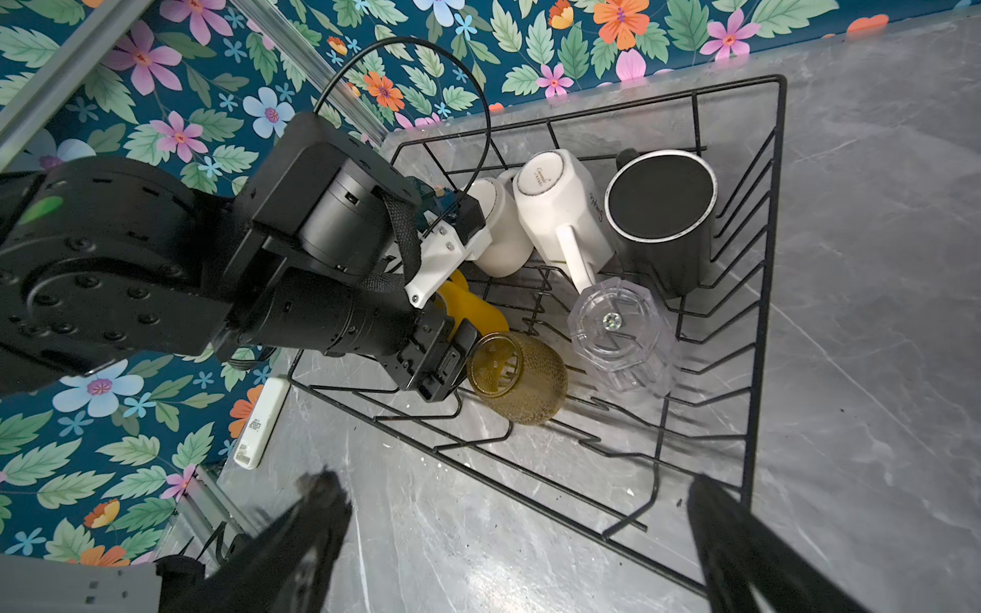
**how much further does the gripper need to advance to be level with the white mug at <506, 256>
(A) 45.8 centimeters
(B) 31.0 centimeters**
(B)

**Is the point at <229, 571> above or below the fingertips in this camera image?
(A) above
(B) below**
(B)

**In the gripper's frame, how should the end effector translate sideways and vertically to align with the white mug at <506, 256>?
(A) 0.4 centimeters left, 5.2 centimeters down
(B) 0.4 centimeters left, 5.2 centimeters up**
(A)

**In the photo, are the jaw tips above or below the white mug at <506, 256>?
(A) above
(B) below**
(B)

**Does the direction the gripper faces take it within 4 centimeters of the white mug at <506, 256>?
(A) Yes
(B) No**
(B)

